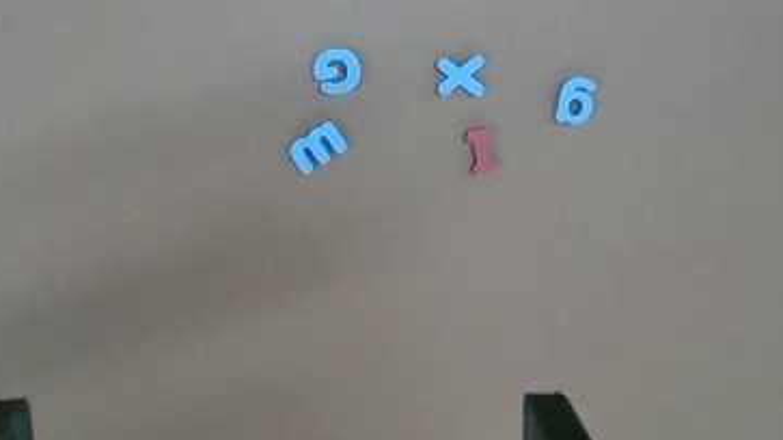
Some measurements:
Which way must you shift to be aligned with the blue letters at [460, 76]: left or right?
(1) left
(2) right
(2) right
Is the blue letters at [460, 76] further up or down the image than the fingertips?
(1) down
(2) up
(2) up
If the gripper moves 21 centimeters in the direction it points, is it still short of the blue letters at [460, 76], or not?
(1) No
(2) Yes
(2) Yes
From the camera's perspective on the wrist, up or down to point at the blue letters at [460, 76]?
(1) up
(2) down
(1) up
